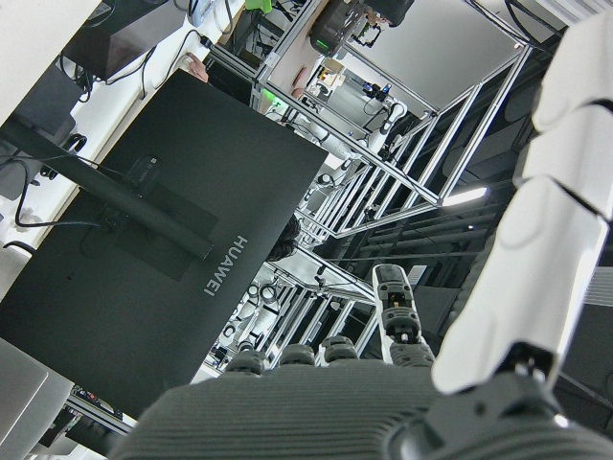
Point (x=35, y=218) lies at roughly 86.1cm from the camera.
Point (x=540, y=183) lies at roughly 8.9cm from the camera.
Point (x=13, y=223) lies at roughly 79.3cm from the camera.
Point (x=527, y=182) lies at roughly 9.1cm from the camera.
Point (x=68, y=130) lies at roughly 78.6cm from the camera.
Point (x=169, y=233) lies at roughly 65.0cm from the camera.
